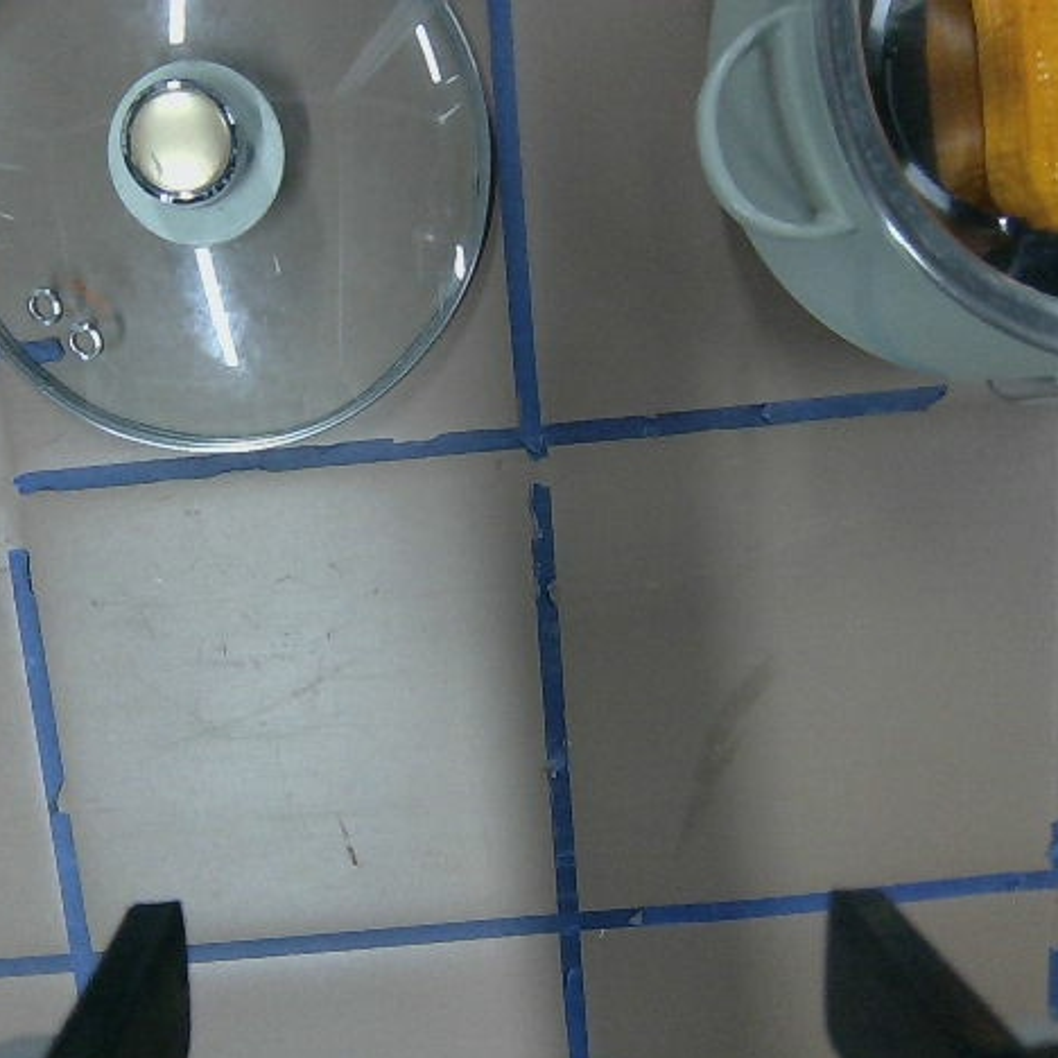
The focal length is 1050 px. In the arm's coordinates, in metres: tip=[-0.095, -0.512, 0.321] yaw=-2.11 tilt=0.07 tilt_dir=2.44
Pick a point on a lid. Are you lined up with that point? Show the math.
Lid: pixel (322, 297)
Where the gripper would land: (452, 549)
Error right in the picture ~ -0.057 m
Error up in the picture ~ 0.113 m
Picture right, in the arm's axes = (cos(yaw), sin(yaw)) = (cos(-2.11), sin(-2.11)) = (-0.513, -0.858)
Picture up, in the arm's axes = (-sin(yaw), cos(yaw)) = (0.858, -0.513)
Move = error right * picture right + error up * picture up = -0.057 * (-0.513, -0.858) + 0.113 * (0.858, -0.513) = (0.126, -0.009) m
Target = tip + move = (-0.095, -0.512) + (0.126, -0.009) = (0.031, -0.521) m
Length of the move = sqrt(0.126**2 + (-0.009)**2) = 0.126 m
Lined up (within 0.02 m)? 0.126 >= 0.02, so no
